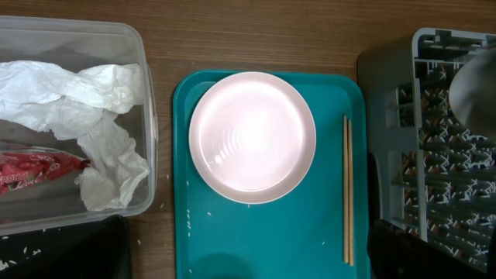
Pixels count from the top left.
the teal tray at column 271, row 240 lateral offset from the jaws ... right 1.4 inches
the red wrapper side relative to gripper (left/right) ... left
distance, fingertips to the larger pale plate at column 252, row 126 ... 11.3 inches
